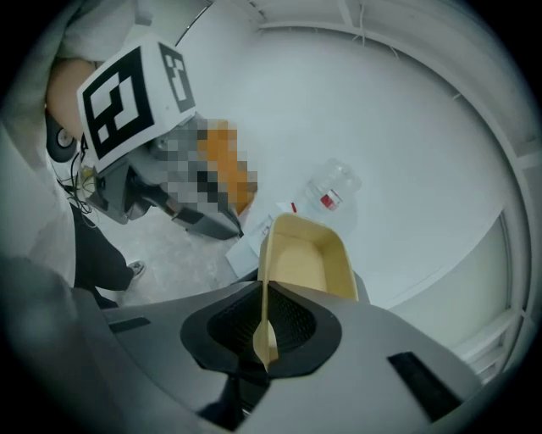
point (282, 234)–point (300, 231) distance (meters) ... 0.023
point (300, 231) depth (from camera) (meters) ... 0.160
lens-to-point (317, 213) distance (meters) ... 0.782
point (273, 166) z distance from camera (meters) ... 1.182
point (339, 241) camera depth (meters) ... 0.154
point (327, 191) z distance from camera (meters) ... 0.701
